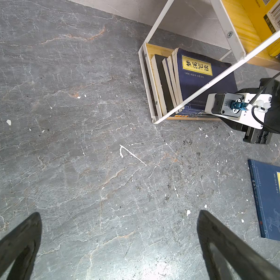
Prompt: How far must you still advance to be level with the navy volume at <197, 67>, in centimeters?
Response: 32.3 centimeters more.

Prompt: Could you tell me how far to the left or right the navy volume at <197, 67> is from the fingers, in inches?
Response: Should be 7.1 inches right.

